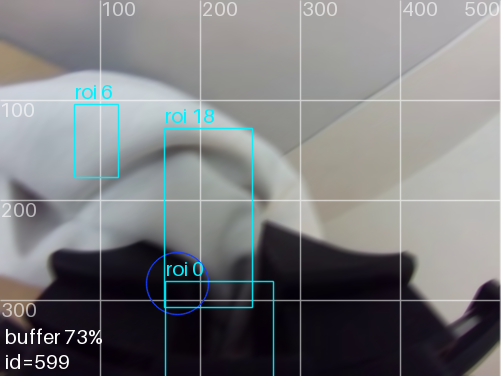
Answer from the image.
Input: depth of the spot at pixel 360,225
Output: approximately 1.312 m
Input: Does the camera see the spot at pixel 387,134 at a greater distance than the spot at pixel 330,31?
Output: yes
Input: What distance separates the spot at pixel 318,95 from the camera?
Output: approximately 0.426 m
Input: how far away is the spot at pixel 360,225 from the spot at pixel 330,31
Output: approximately 1.240 m
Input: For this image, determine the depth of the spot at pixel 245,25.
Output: approximately 0.263 m
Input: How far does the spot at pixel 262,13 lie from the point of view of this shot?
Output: approximately 0.250 m
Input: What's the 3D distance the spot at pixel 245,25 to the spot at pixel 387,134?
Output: approximately 0.561 m
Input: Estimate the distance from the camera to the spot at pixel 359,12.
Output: approximately 0.263 m
